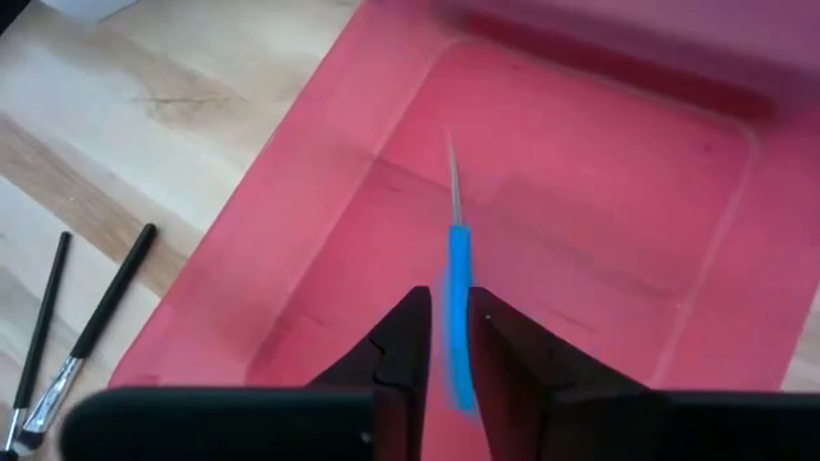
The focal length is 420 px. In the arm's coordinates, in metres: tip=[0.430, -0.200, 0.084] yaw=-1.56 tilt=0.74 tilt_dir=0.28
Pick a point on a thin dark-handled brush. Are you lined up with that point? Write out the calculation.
Thin dark-handled brush: at (41, 418)
Going straight down, the gripper lands at: (478, 339)
Offset right in the image ~ -0.241 m
Offset up in the image ~ -0.038 m
Image right, in the arm's axes = (cos(yaw), sin(yaw)) = (cos(-1.56), sin(-1.56)) = (0.011, -1.000)
Image up, in the arm's axes = (-sin(yaw), cos(yaw)) = (1.000, 0.011)
Move = offset right * image right + offset up * image up = -0.241 * (0.011, -1.000) + (-0.038) * (1.000, 0.011) = (-0.041, 0.241) m
Target = tip + move = (0.430, -0.200) + (-0.041, 0.241) = (0.389, 0.041) m
Length of the move = sqrt((-0.041)**2 + 0.241**2) = 0.244 m
Lined up (within 0.02 m)? 0.244 >= 0.02, so no
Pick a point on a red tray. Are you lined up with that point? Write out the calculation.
Red tray: at (638, 160)
Going straight down, the gripper lands at: (478, 339)
Offset right in the image ~ 0.082 m
Offset up in the image ~ 0.084 m
Image right, in the arm's axes = (cos(yaw), sin(yaw)) = (cos(-1.56), sin(-1.56)) = (0.011, -1.000)
Image up, in the arm's axes = (-sin(yaw), cos(yaw)) = (1.000, 0.011)
Move = offset right * image right + offset up * image up = 0.082 * (0.011, -1.000) + 0.084 * (1.000, 0.011) = (0.085, -0.081) m
Target = tip + move = (0.430, -0.200) + (0.085, -0.081) = (0.515, -0.281) m
Length of the move = sqrt(0.085**2 + (-0.081)**2) = 0.117 m
Lined up (within 0.02 m)? 0.117 >= 0.02, so no
